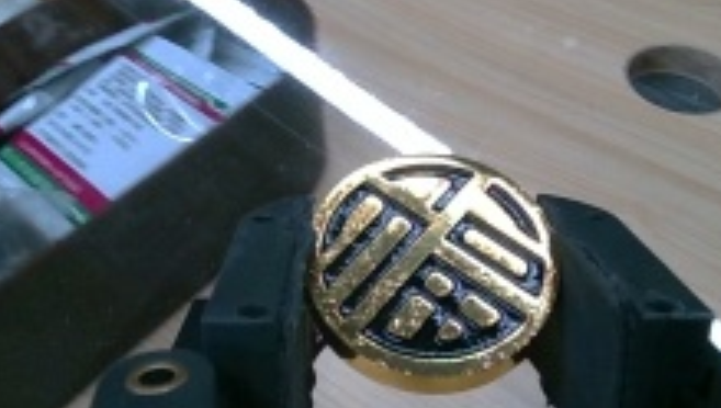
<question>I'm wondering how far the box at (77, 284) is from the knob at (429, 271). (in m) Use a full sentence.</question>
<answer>The vector from the knob at (429, 271) to the box at (77, 284) has a length of 0.147 m.</answer>
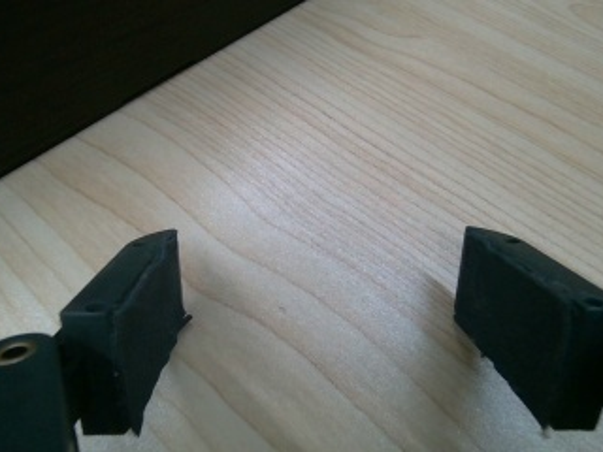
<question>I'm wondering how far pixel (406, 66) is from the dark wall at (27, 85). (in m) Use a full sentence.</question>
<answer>The vector from the dark wall at (27, 85) to pixel (406, 66) has a length of 0.123 m.</answer>
